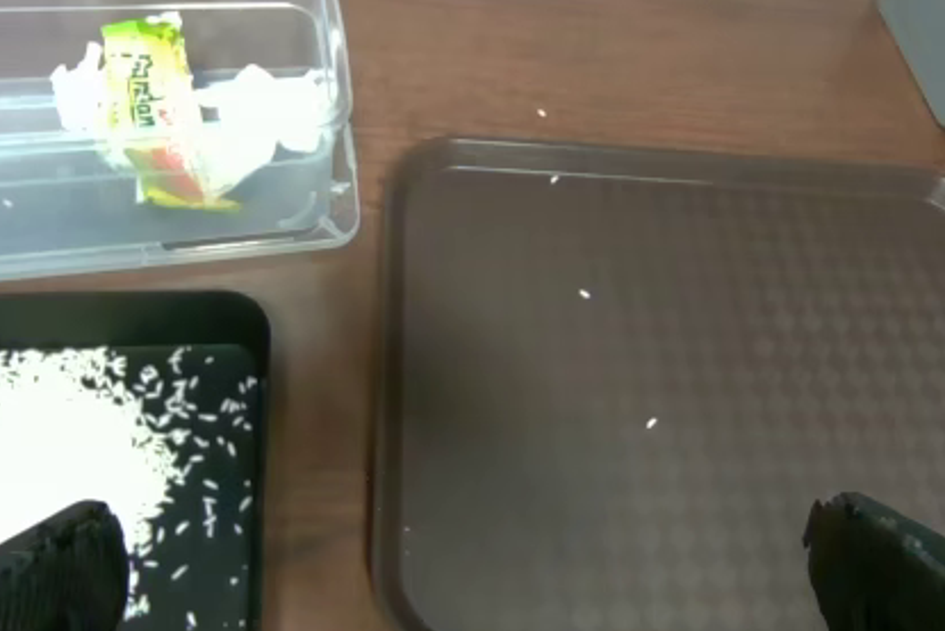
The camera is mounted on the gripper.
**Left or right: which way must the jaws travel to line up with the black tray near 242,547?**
Pretty sure it's left.

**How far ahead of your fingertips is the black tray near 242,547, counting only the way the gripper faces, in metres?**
Close to 0.176 metres.

